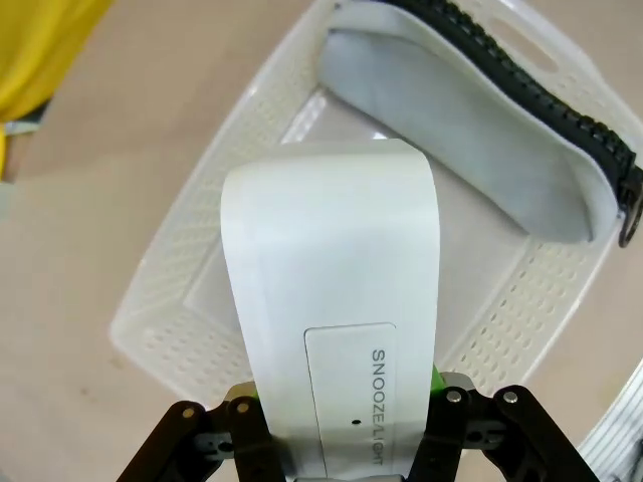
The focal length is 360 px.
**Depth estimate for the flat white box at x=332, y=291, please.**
~7.7 cm

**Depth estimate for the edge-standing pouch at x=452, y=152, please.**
~20.6 cm

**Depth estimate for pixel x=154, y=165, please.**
~24.3 cm

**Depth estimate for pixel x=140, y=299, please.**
~18.1 cm

